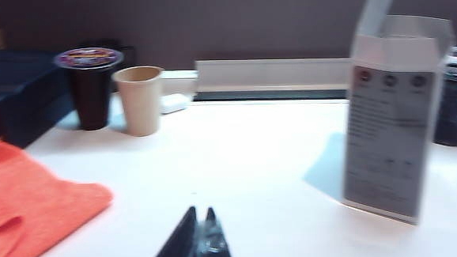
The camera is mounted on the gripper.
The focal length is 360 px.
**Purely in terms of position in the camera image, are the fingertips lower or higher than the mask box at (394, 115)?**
Lower

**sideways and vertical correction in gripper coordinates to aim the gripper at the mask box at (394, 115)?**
Right: 15.6 cm, down: 11.5 cm

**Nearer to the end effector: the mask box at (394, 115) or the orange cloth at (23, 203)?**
The mask box

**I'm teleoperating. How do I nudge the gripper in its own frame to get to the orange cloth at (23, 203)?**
Left: 22.3 cm, down: 23.1 cm, forward: 20.9 cm

